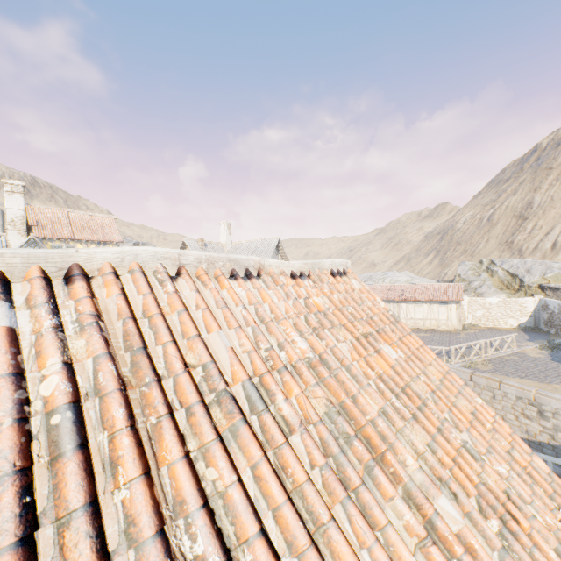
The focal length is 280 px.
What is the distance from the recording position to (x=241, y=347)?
6.93ft

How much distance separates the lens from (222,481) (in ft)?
4.53

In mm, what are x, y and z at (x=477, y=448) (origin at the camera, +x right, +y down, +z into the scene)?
(1907, 1627, 2719)

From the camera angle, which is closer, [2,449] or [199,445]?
[2,449]

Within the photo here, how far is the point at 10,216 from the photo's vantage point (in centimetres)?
2370

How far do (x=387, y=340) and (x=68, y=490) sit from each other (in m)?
3.18

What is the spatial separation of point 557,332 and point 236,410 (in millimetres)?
33293

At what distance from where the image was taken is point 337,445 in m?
1.87

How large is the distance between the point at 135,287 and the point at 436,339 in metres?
26.9

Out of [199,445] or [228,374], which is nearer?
[199,445]

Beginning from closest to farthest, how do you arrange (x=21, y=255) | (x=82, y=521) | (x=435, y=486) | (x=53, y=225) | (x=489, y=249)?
(x=82, y=521), (x=21, y=255), (x=435, y=486), (x=53, y=225), (x=489, y=249)

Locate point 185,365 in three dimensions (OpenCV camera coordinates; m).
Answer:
(-0.59, 0.53, 1.74)

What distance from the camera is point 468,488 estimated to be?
221 cm

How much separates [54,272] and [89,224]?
103 feet

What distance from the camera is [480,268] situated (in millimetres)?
36188

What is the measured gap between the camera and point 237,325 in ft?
7.27

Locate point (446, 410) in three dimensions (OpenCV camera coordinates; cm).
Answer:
(172, 135, 290)

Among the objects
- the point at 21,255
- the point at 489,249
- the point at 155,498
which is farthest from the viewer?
the point at 489,249

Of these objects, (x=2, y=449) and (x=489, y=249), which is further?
(x=489, y=249)

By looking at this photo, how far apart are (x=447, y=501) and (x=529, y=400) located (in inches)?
630

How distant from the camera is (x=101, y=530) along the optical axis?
1.05 m

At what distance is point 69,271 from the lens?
180cm

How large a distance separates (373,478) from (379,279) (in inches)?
1816
